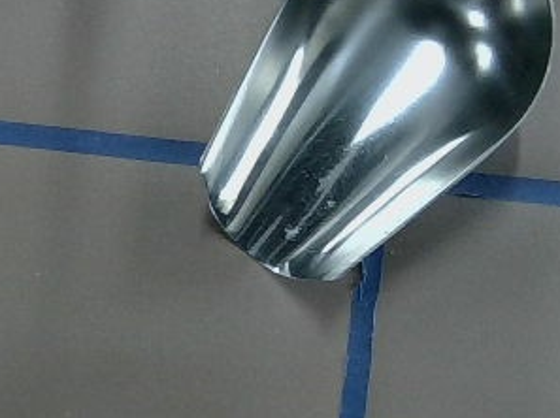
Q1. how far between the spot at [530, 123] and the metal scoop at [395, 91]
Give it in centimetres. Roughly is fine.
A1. Approximately 6 cm.

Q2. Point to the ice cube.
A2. This photo doesn't show any ice cube.

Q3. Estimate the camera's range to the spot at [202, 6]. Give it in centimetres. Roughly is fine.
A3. Approximately 37 cm.

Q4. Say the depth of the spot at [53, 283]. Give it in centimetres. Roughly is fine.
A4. Approximately 35 cm.

